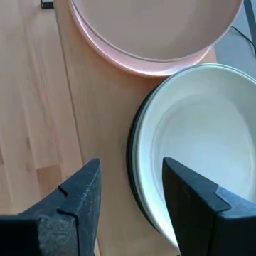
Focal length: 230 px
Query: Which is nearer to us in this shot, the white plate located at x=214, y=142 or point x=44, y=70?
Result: the white plate located at x=214, y=142
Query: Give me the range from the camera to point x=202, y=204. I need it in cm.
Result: ~7.0 cm
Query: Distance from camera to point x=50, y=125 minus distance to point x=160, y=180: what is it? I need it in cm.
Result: ~13.9 cm
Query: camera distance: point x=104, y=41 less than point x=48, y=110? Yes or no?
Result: yes
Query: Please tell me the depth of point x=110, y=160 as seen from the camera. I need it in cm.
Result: ~24.9 cm
